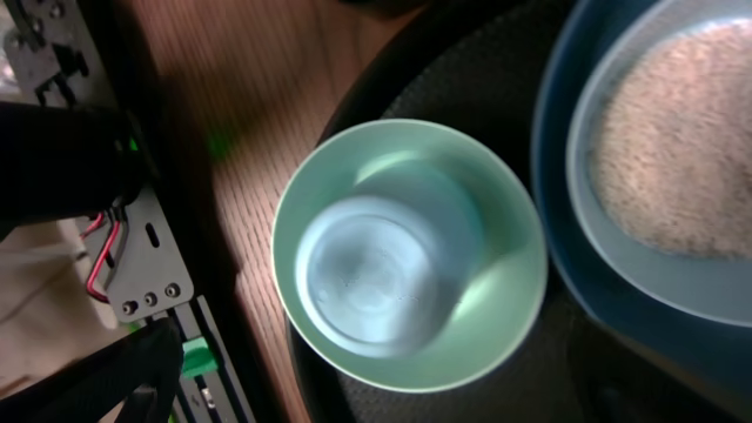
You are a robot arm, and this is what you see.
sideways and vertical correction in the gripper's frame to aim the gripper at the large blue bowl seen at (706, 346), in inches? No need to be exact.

6in right / 2in down

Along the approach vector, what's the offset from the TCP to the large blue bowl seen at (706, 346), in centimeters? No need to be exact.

approx. 5cm

